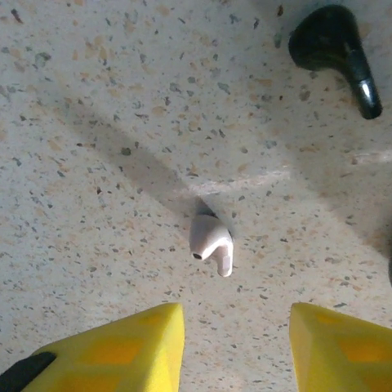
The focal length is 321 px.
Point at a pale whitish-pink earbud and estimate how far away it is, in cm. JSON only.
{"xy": [212, 242], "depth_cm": 11.9}
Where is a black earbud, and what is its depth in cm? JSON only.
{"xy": [336, 51], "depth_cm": 7.4}
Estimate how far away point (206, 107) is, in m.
0.10
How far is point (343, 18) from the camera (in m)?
0.07
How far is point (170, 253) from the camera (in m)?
0.14
